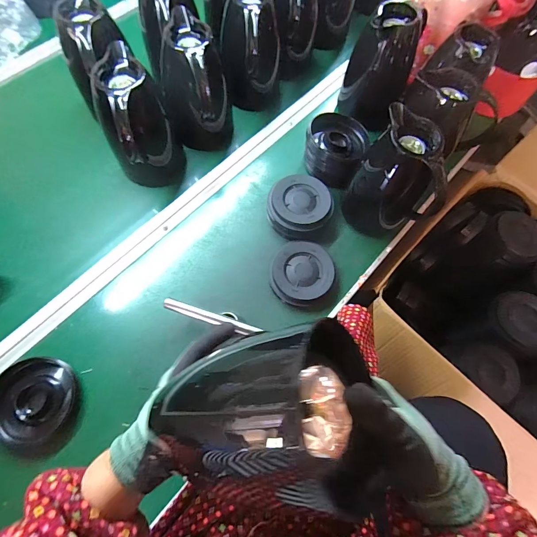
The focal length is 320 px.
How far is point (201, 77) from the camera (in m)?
0.543
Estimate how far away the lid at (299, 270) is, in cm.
57.1
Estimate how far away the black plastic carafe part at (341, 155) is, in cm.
63.7
